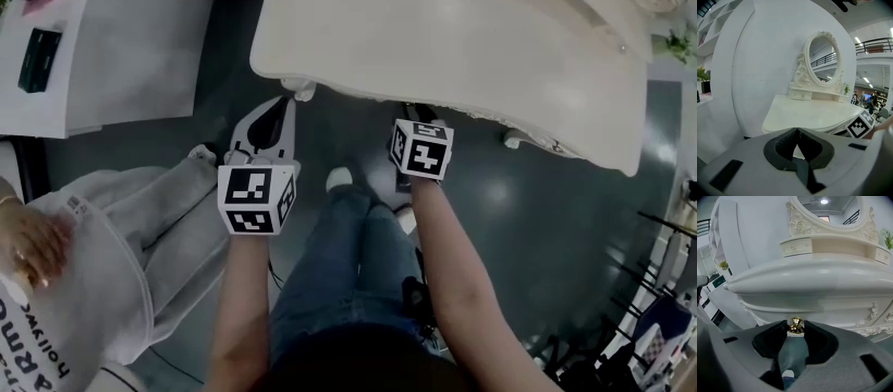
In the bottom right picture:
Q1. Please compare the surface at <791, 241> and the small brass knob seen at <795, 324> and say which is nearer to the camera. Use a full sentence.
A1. Between the surface at <791, 241> and the small brass knob seen at <795, 324>, the one that comes first in depth is the small brass knob seen at <795, 324>.

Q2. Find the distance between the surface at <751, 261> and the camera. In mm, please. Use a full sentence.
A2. The surface at <751, 261> lies at roughly 563 millimeters from the camera.

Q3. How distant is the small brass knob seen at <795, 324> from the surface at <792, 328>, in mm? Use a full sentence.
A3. The straight-line distance between the surface at <792, 328> and the small brass knob seen at <795, 324> is 9 millimeters.

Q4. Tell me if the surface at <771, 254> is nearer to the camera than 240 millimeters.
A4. no

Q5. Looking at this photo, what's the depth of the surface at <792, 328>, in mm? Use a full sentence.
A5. Seen from the camera, the surface at <792, 328> lies at a depth of 96 millimeters.

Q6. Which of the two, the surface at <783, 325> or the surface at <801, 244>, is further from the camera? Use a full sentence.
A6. Of the surface at <783, 325> and the surface at <801, 244>, the camera is farther from the surface at <801, 244>.

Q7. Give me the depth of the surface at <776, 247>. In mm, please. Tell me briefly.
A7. The surface at <776, 247> sits 403 millimeters from the camera.

